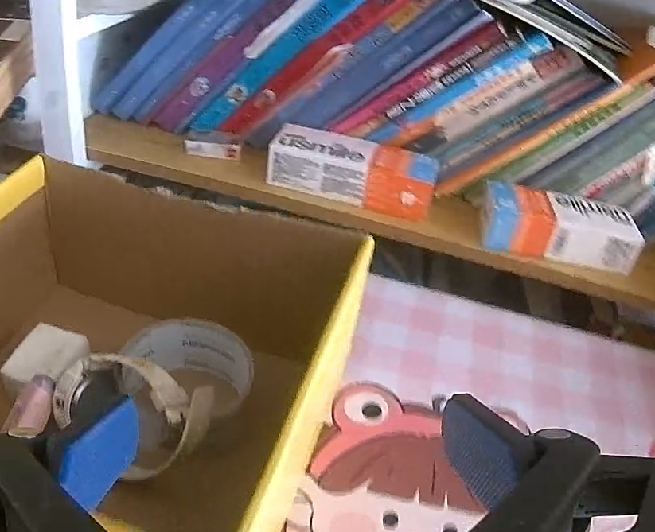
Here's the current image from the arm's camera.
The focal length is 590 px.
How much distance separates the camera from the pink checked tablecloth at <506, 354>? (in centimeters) Approx. 44.8 cm.
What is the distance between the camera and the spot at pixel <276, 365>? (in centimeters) Approx. 40.5 cm.
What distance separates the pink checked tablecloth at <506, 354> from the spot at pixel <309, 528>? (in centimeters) Approx. 21.6 cm.
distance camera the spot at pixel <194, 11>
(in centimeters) Approx. 51.0 cm.
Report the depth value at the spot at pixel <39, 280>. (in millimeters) Approx. 409 mm.
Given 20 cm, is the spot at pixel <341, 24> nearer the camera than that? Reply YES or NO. NO.
